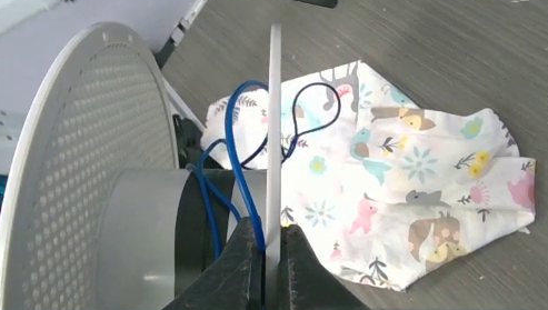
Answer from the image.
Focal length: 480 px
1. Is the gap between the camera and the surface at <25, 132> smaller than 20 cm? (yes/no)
Yes.
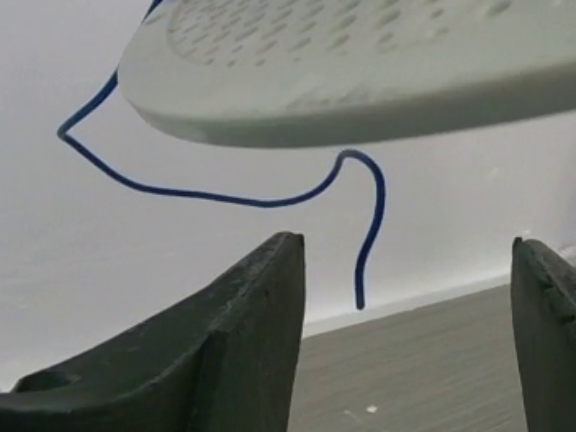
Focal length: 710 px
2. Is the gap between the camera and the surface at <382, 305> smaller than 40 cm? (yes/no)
No.
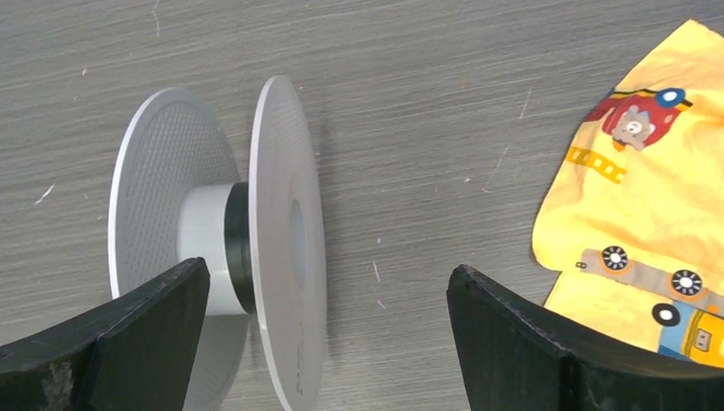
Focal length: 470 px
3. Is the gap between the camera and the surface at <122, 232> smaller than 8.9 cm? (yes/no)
No.
